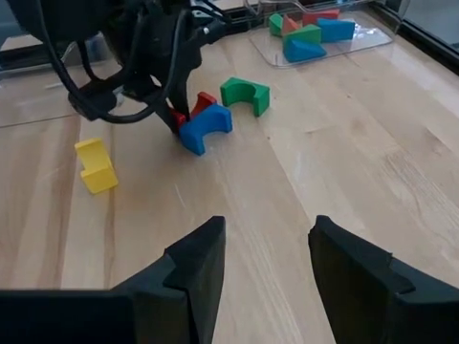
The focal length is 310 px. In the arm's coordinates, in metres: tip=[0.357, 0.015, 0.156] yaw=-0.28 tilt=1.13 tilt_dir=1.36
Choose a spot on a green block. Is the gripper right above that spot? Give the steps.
Green block: at (241, 90)
Going straight down, the gripper lands: below the picture
Offset right in the picture ≈ -0.031 m
Offset up in the picture ≈ 0.311 m
Picture right, in the arm's axes = (cos(yaw), sin(yaw)) = (cos(-0.28), sin(-0.28)) = (0.961, -0.276)
Picture up, in the arm's axes = (-sin(yaw), cos(yaw)) = (0.276, 0.961)
Move = offset right * picture right + offset up * picture up = -0.031 * (0.961, -0.276) + 0.311 * (0.276, 0.961) = (0.056, 0.307) m
Target = tip + move = (0.357, 0.015) + (0.056, 0.307) = (0.413, 0.322) m
Distance to move = sqrt(0.056^2 + 0.307^2) = 0.312 m
Lined up (within 0.02 m)? 0.312 >= 0.02, so no
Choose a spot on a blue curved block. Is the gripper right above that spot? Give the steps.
Blue curved block: at (300, 51)
Going straight down, the gripper lands: below the picture
Offset right in the picture ≈ 0.062 m
Offset up in the picture ≈ 0.416 m
Picture right, in the arm's axes = (cos(yaw), sin(yaw)) = (cos(-0.28), sin(-0.28)) = (0.961, -0.276)
Picture up, in the arm's axes = (-sin(yaw), cos(yaw)) = (0.276, 0.961)
Move = offset right * picture right + offset up * picture up = 0.062 * (0.961, -0.276) + 0.416 * (0.276, 0.961) = (0.174, 0.383) m
Target = tip + move = (0.357, 0.015) + (0.174, 0.383) = (0.531, 0.398) m
Distance to move = sqrt(0.174^2 + 0.383^2) = 0.421 m
Lined up (within 0.02 m)? 0.421 >= 0.02, so no
